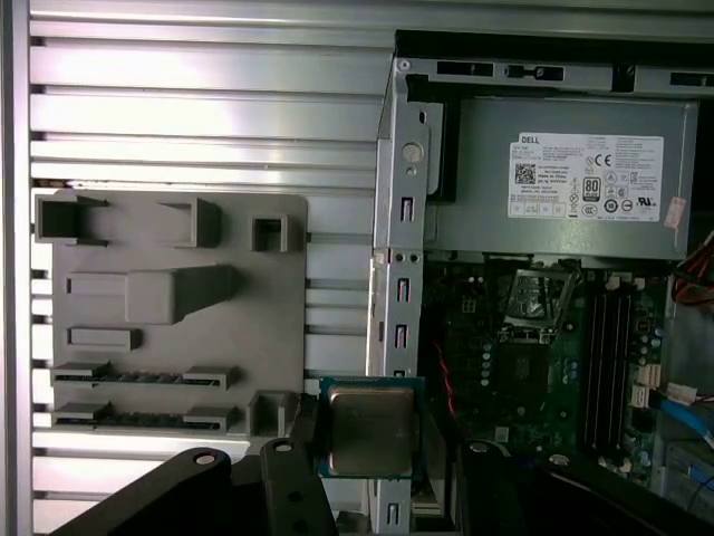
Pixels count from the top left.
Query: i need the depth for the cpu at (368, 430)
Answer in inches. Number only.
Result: 6.0
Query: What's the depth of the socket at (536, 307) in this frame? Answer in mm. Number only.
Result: 357
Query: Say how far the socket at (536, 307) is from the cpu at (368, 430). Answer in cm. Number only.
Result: 25.0
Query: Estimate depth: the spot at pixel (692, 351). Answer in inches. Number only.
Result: 15.2
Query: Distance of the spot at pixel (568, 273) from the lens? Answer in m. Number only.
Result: 0.342
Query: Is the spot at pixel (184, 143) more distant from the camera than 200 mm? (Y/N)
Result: Y
